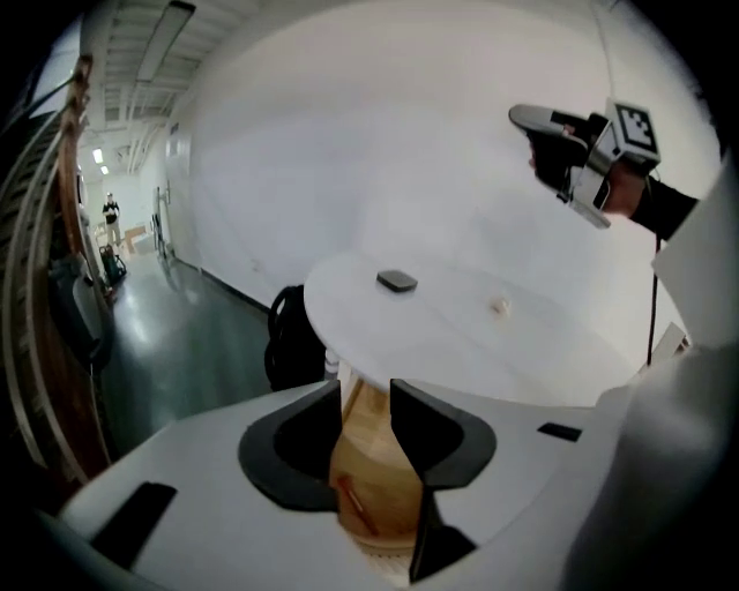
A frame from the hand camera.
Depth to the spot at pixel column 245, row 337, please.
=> ~1.138m
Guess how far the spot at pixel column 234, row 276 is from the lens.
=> ~1.250m
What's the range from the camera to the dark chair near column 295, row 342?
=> ~0.851m
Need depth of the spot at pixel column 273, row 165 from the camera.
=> ~0.753m
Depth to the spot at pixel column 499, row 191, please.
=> ~0.468m
